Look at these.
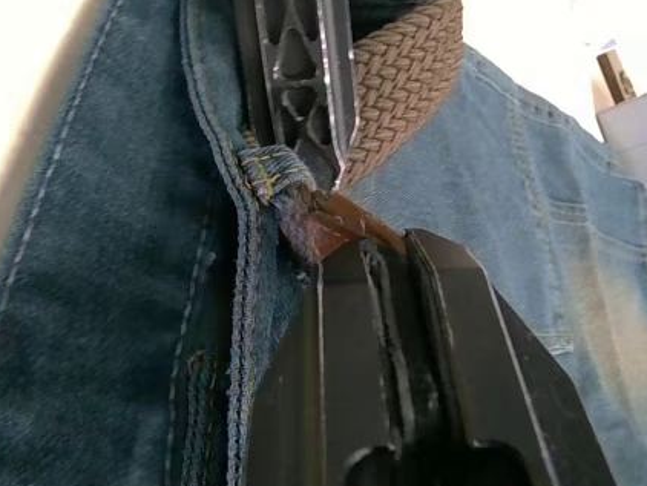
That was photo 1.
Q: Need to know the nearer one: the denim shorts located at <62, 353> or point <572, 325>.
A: The denim shorts located at <62, 353>
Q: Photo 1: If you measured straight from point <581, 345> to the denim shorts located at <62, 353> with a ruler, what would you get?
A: 28.4 cm
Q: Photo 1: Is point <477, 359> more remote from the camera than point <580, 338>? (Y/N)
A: N
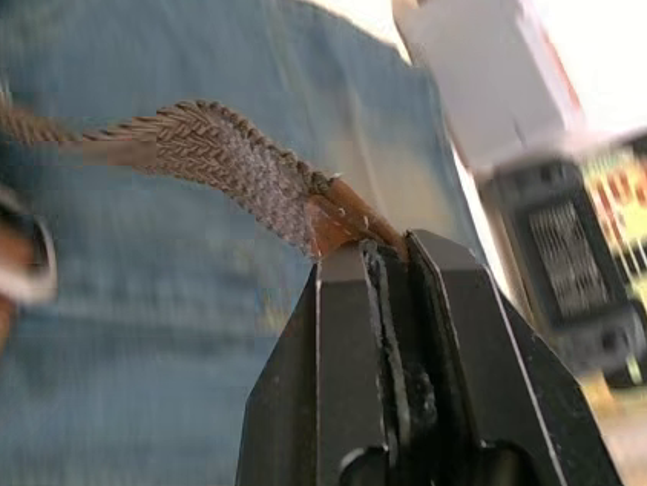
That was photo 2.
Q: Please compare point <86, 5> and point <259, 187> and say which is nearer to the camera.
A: Point <259, 187>
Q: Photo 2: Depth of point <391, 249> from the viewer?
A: 8.6 cm
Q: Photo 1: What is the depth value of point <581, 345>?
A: 32.3 cm
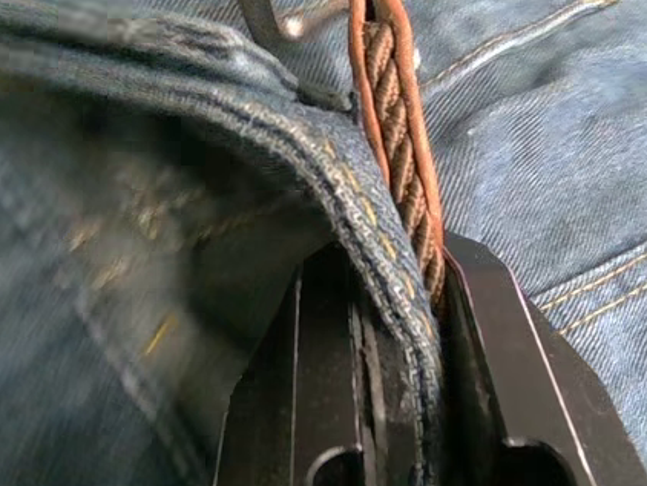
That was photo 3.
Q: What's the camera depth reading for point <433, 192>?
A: 7.7 cm
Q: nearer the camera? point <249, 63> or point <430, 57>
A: Point <249, 63>
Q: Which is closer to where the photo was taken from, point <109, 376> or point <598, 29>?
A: Point <109, 376>
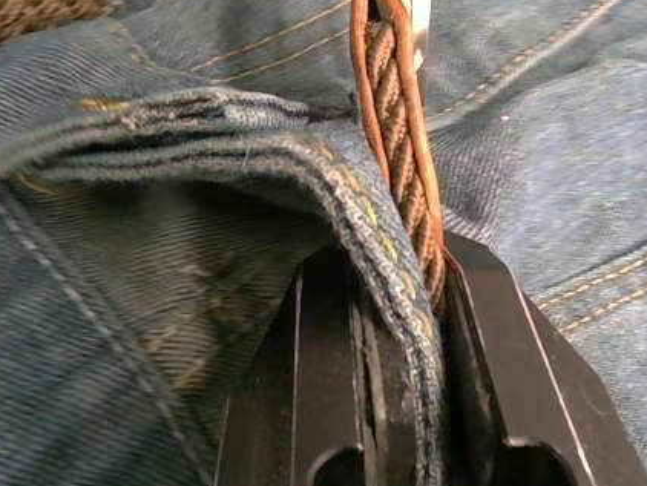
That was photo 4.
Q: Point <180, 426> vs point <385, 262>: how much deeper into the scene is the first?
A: 2.0 cm
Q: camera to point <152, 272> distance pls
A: 9.3 cm
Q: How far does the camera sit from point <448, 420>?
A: 6.6 cm
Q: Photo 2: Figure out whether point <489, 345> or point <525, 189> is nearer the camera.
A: Point <489, 345>
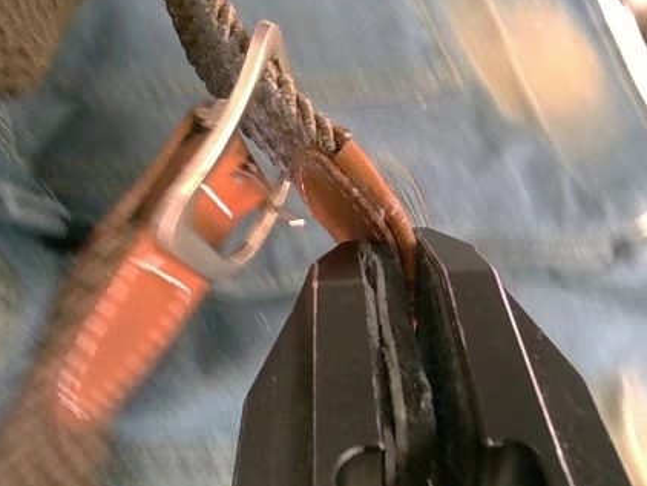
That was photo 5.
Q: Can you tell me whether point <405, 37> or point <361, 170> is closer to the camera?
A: Point <361, 170>
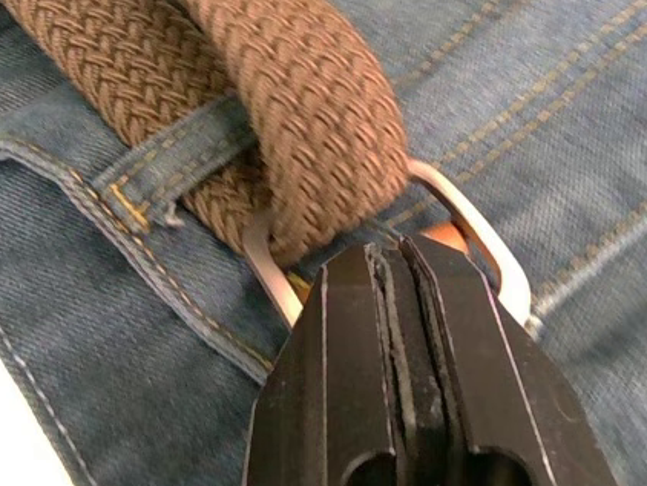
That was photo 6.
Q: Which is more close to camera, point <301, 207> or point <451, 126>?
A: Point <301, 207>
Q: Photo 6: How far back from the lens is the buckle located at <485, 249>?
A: 10.4 cm
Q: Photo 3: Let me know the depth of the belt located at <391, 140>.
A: 7.8 cm
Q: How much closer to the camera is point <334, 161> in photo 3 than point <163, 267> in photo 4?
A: 2.1 cm
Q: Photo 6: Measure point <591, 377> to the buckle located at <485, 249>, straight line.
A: 2.7 cm
